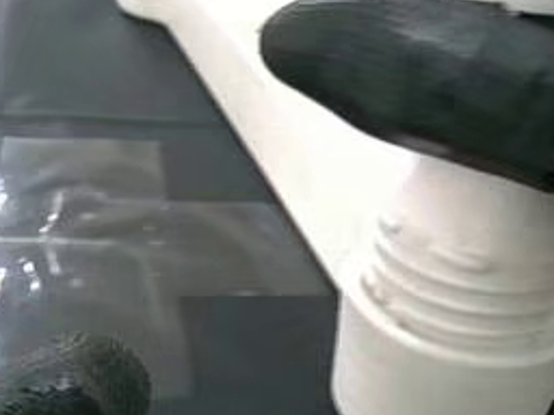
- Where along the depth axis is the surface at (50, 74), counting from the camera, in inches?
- 16.5 inches
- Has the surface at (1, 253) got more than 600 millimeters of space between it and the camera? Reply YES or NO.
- NO
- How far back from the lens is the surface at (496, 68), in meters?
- 0.151 meters
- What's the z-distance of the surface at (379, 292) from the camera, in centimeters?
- 20.4 centimeters
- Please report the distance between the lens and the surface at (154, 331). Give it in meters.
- 0.260 meters
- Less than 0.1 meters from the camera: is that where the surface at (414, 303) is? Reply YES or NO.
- NO
